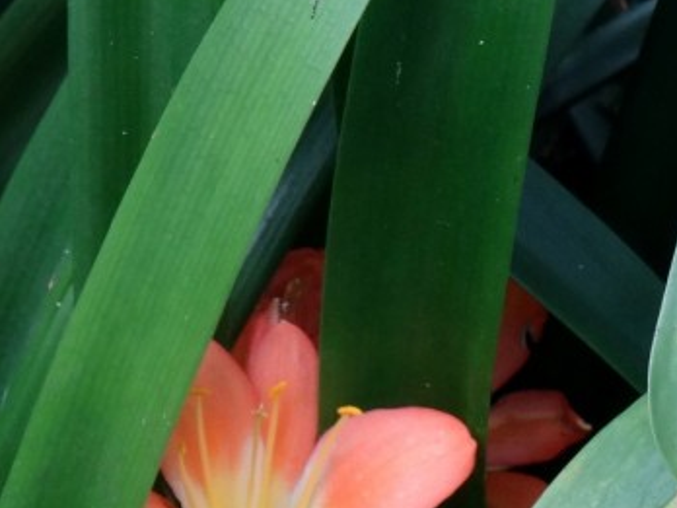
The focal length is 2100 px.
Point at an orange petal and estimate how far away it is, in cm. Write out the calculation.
Position in the image: (211, 429)
Endpoints: (185, 507), (228, 353)
Apparent span = sqrt((228 - 185)**2 + (507 - 353)**2) = 160 px
Physical span ~ 3.7 cm
Distance = focal length * physical span / apparent span = 2100 * 3.7 / 160 = 48.6 cm
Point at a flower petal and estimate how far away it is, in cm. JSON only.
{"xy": [386, 475], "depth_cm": 46.1}
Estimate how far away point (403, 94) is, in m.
0.485
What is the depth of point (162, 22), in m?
0.480
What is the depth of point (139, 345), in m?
0.445
